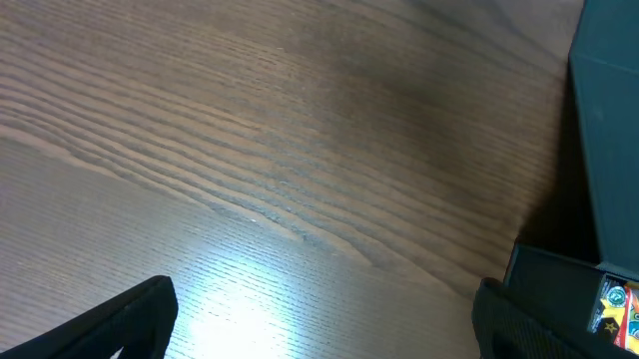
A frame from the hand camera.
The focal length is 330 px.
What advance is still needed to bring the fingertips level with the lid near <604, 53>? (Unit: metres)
0.22 m.
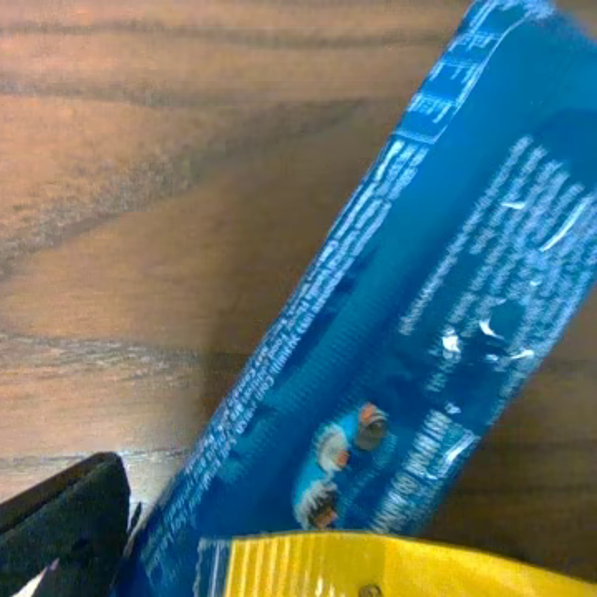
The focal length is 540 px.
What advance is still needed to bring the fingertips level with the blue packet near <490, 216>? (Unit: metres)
0.01 m.
